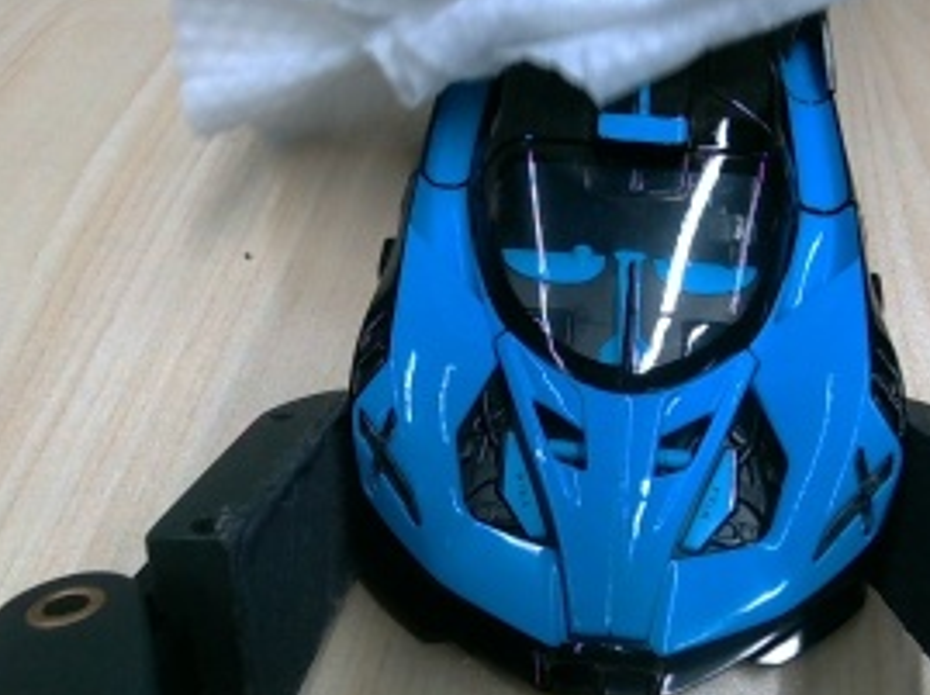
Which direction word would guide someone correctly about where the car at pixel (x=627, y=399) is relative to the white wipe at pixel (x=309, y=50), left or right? right
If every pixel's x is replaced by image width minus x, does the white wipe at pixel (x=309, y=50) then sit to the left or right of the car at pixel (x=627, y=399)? right
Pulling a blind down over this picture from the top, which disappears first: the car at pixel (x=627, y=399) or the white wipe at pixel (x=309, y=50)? the white wipe
